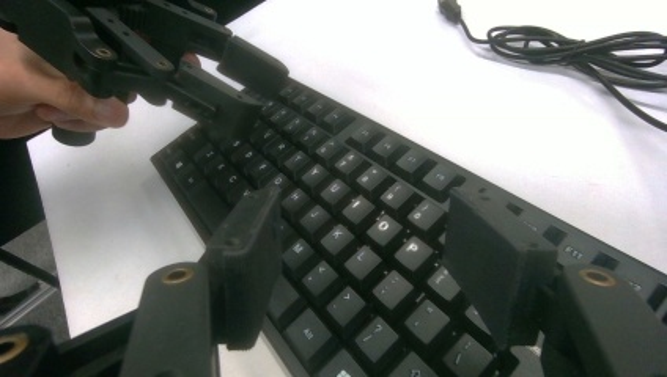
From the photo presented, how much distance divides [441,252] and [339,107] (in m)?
0.126

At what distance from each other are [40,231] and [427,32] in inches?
62.01

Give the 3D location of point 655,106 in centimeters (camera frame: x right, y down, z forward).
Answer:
(18.4, -4.7, 19.4)

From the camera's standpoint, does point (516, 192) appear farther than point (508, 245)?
Yes

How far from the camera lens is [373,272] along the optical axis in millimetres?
155

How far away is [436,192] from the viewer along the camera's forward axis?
171 mm

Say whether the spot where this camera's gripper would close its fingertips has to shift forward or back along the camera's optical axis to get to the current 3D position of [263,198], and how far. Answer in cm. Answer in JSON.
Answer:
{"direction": "back", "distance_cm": 2.3}

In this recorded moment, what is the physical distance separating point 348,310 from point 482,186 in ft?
0.290

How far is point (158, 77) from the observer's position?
154mm

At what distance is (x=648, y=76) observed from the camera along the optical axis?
0.194 metres

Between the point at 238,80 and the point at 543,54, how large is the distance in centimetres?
20.7

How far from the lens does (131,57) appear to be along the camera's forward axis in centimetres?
15.5

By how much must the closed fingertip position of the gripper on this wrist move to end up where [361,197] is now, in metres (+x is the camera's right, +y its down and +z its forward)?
(0.006, -0.002, 0.069)

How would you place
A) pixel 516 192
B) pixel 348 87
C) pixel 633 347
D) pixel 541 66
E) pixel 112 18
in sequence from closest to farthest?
1. pixel 633 347
2. pixel 112 18
3. pixel 516 192
4. pixel 541 66
5. pixel 348 87

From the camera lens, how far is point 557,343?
0.065m

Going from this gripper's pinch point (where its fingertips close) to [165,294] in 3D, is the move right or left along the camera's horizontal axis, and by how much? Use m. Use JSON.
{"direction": "left", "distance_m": 0.039}

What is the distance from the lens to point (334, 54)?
32.3 centimetres

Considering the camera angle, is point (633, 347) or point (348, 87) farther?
point (348, 87)

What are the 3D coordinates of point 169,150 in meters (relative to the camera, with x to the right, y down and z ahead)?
(-0.127, -0.030, 0.265)

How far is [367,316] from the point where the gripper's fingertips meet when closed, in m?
0.059

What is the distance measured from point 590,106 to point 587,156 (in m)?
0.042

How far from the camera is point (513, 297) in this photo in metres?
0.071

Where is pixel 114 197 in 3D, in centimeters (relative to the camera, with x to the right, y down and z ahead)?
(-17.6, 0.7, 27.4)

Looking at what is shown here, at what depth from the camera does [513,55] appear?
0.247 metres

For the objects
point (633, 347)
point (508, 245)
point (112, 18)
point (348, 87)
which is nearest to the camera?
point (633, 347)
